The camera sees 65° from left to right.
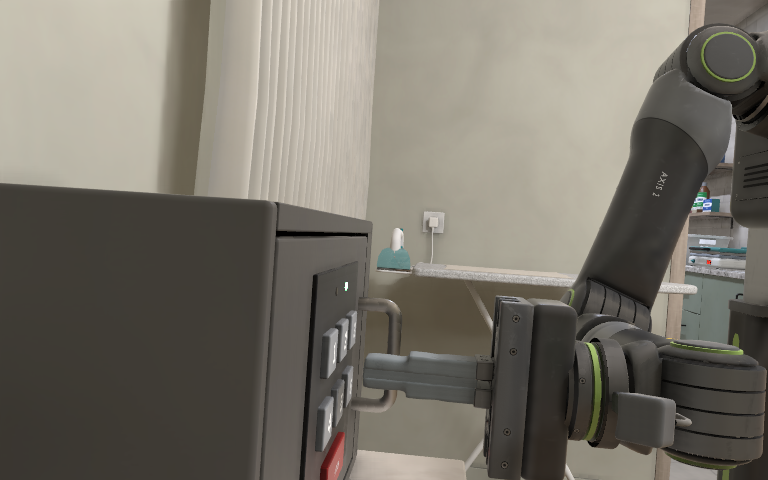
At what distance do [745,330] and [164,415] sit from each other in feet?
3.046

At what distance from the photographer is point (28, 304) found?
24.8 centimetres

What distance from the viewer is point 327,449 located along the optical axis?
40.3cm

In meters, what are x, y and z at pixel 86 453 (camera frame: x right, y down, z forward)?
(-0.121, 0.087, 0.246)

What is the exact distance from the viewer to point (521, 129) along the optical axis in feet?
7.848

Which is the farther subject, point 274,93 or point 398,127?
point 398,127

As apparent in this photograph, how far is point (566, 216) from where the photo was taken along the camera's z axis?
2379mm

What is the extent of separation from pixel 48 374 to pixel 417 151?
2236mm

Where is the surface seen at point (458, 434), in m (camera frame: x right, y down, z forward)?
(0.298, 0.777, 2.423)

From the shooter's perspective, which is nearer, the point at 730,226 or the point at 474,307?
the point at 474,307

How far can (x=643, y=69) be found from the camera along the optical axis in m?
2.349

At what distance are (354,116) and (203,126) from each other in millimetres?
1084

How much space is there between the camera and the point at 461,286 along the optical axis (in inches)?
95.17

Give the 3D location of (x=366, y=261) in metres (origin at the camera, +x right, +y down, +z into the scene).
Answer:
(-0.017, 0.021, 0.580)

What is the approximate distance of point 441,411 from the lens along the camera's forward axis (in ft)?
7.967

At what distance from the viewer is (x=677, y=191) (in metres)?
0.679

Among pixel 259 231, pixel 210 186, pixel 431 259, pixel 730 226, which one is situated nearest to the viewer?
pixel 259 231

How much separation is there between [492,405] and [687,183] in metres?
0.438

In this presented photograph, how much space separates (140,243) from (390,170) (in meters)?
2.217

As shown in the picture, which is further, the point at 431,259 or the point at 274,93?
the point at 431,259

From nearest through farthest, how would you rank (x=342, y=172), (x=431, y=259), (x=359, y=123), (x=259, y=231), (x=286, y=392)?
(x=259, y=231) < (x=286, y=392) < (x=342, y=172) < (x=359, y=123) < (x=431, y=259)

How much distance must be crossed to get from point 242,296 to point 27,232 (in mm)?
93

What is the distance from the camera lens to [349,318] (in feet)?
1.457
